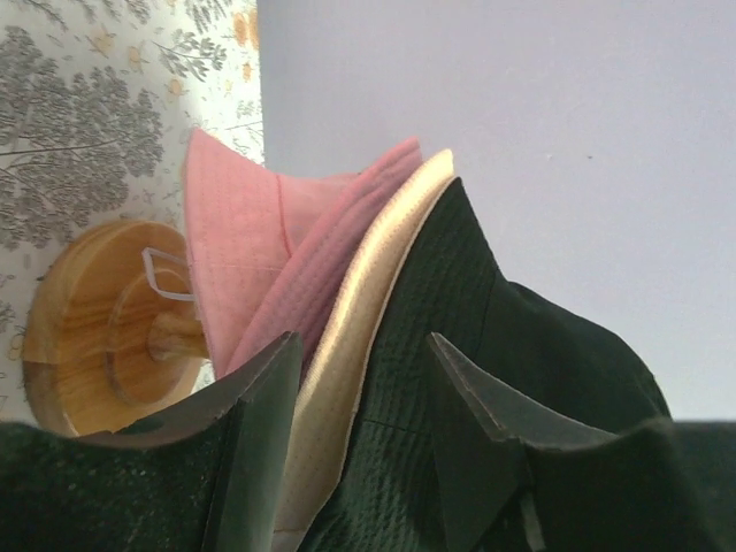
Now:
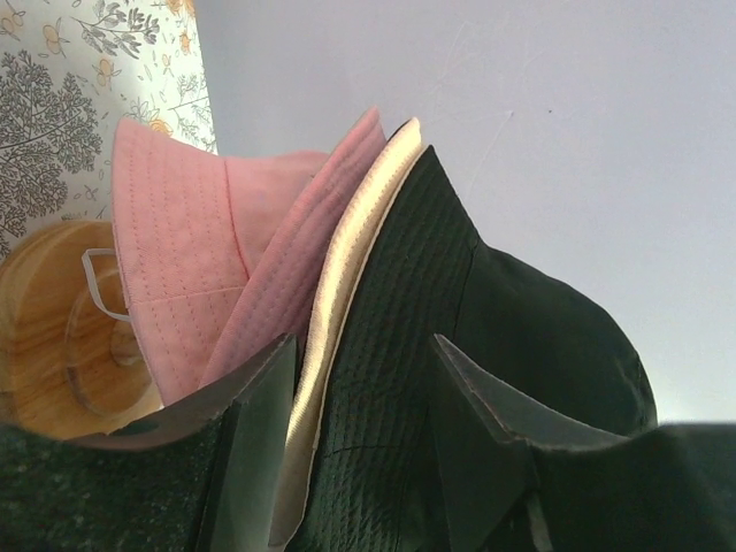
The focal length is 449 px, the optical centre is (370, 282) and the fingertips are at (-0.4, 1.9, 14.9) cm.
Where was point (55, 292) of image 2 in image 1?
[106, 280]
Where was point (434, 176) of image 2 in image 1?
[460, 205]
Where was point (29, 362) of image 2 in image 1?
[74, 340]
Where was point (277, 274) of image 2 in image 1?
[316, 257]
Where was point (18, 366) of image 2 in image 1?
[65, 342]
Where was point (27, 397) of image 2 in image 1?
[67, 372]
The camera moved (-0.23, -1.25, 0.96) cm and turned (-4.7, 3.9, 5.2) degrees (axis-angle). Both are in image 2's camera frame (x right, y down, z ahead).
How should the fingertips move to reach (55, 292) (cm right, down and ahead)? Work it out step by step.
In image 1: (106, 280)
Lens distortion: small
Without the rotation = (106, 280) rotated by (4.7, -3.9, -5.2) degrees = (62, 269)
Parallax in y = 269 - 292 = -23 px
Pixels from centre = 269 - 282 = -13 px
Depth = (focal length * move down - pixels from centre * move ahead) / parallax = (449 * (-1.25) - (-13) * 0.96) / (-23) = (-561.25 - (-12.48)) / (-23) = -548.77 / (-23) = 23.9 cm
Right of the camera ~ -17.0 cm
Down from the camera ~ 0.6 cm
Offset = (right, down, depth) - fingertips = (-17.0, 0.6, 23.9) - (-0.4, 1.9, 14.9) = (-16.6, -1.3, 9.0) cm
Would the fingertips close on that exact spot? no
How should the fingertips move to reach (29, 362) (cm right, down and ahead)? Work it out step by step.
In image 1: (74, 340)
Lens distortion: small
Without the rotation = (74, 340) rotated by (4.7, -3.9, -5.2) degrees = (37, 334)
Parallax in y = 334 - 362 = -28 px
Pixels from centre = 334 - 282 = 52 px
Depth = (focal length * move down - pixels from centre * move ahead) / parallax = (449 * (-1.25) - 52 * 0.96) / (-28) = (-561.25 - 49.92) / (-28) = -611.17 / (-28) = 21.8 cm
Right of the camera ~ -16.8 cm
Down from the camera ~ 4.0 cm
Offset = (right, down, depth) - fingertips = (-16.8, 4.0, 21.8) - (-0.4, 1.9, 14.9) = (-16.4, 2.1, 6.9) cm
Would the fingertips close on that exact spot? no
